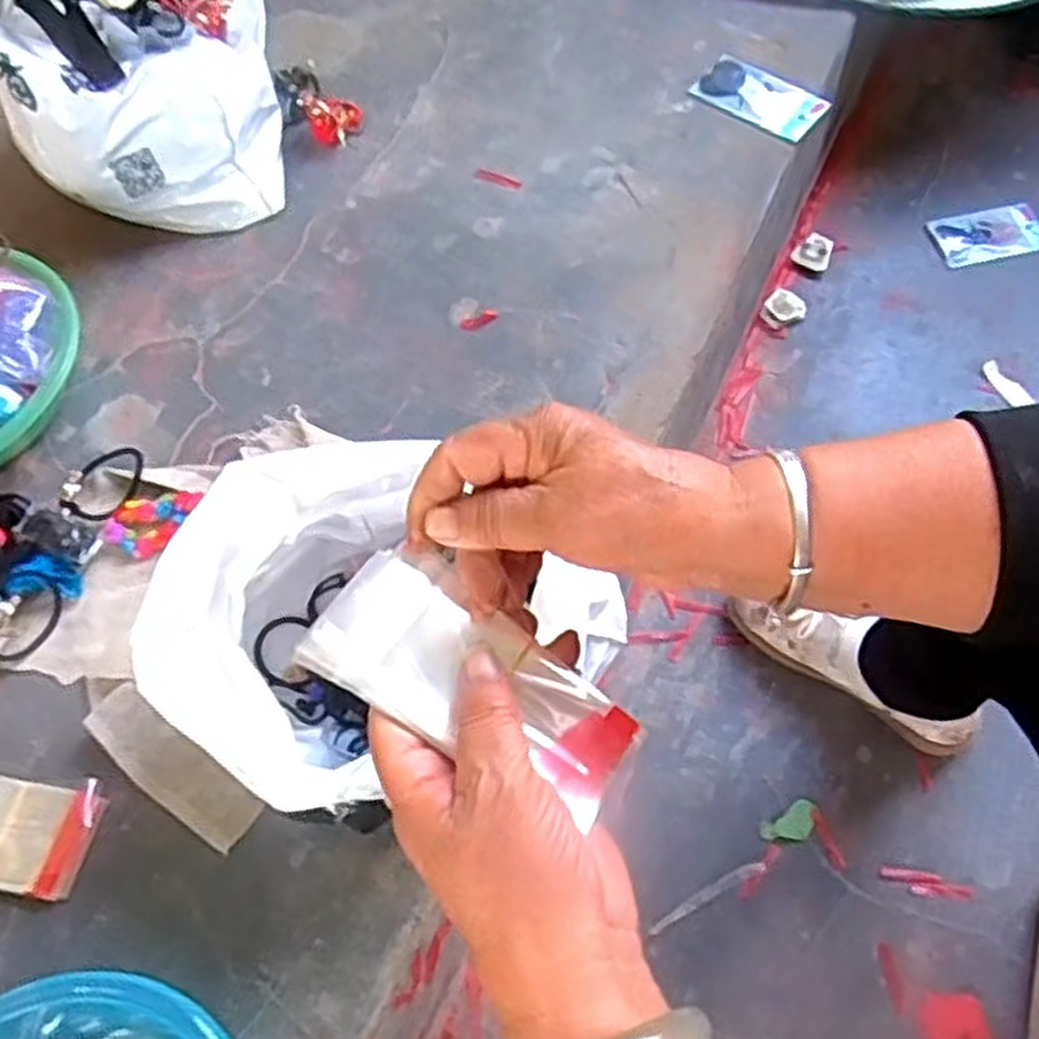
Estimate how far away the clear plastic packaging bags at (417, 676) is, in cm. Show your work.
Edges: (335, 598), (619, 770)
Real size ≈ 12.6 cm
Apparent size = √((619 - 335)² + (770 - 598)²) = 332 px
Focal length ≈ 900 px
Distance = focal length · real size / apparent size = 900 · 12.6 / 332 = 34.2 cm
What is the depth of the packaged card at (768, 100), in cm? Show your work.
Edges: (700, 75), (815, 127)
Real size ≈ 13.5 cm
Apparent size = √((815 - 700)² + (127 - 75)²) = 126 px
Distance = focal length · real size / apparent size = 900 · 13.5 / 126 = 96.4 cm
